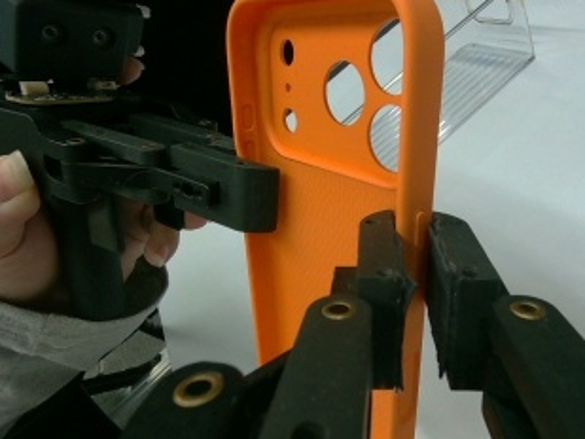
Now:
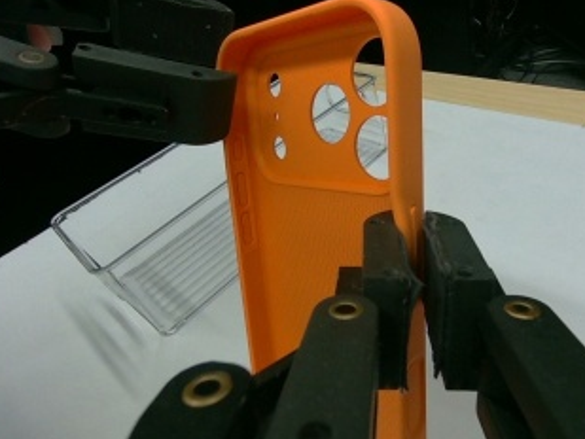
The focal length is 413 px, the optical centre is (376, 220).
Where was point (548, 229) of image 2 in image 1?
out of view
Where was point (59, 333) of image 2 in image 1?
hidden
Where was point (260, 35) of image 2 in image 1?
moved
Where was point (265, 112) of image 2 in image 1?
moved
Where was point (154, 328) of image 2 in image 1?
hidden
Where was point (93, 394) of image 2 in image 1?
hidden
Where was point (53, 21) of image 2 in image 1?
moved
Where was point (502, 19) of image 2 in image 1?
out of view
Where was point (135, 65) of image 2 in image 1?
moved
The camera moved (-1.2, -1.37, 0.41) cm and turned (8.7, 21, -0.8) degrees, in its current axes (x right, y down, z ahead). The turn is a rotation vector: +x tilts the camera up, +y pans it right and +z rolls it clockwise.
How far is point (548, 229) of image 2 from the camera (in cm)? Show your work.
Same point in image 1: out of view, so can't triangulate
Depth: about 28.3 cm
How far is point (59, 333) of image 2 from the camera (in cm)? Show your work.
Same point in image 1: hidden, so can't triangulate
Depth: about 30.6 cm
